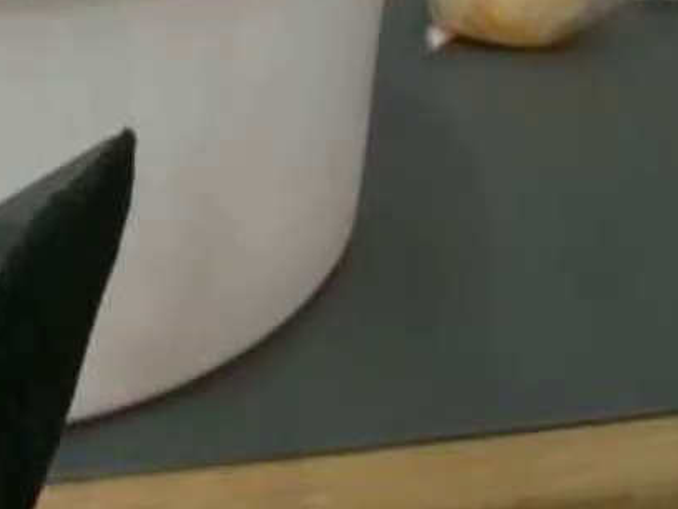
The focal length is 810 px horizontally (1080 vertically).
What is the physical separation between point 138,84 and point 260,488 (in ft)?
0.25

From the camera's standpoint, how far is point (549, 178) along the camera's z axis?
0.964ft

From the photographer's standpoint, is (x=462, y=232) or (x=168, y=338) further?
(x=462, y=232)

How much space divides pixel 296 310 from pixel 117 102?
8.3 cm

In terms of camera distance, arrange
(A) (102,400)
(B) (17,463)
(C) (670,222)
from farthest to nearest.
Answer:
(C) (670,222) → (A) (102,400) → (B) (17,463)

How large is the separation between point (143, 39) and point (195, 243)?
4.4 cm

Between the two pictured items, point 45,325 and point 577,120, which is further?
point 577,120

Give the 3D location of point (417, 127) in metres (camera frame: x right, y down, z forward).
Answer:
(0.033, -0.040, 0.334)

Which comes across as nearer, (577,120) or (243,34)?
(243,34)

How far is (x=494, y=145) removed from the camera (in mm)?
317

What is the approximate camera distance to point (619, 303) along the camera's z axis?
0.771 ft

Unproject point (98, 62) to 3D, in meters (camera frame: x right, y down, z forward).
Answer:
(-0.047, -0.028, 0.158)

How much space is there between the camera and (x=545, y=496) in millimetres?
189

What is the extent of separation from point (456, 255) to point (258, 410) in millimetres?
81

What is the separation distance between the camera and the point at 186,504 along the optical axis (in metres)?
0.19

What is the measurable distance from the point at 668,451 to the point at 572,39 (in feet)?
0.81

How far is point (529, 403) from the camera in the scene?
20.7 cm

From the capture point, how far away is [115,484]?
19.5 centimetres

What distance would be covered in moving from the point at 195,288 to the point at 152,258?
0.58 inches

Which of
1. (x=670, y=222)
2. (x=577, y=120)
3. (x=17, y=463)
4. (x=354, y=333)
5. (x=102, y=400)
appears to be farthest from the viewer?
(x=577, y=120)

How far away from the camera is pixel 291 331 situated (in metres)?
0.23

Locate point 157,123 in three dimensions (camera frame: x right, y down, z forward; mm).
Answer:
(-38, -21, 171)

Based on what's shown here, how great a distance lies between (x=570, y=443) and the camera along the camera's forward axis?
0.651 feet
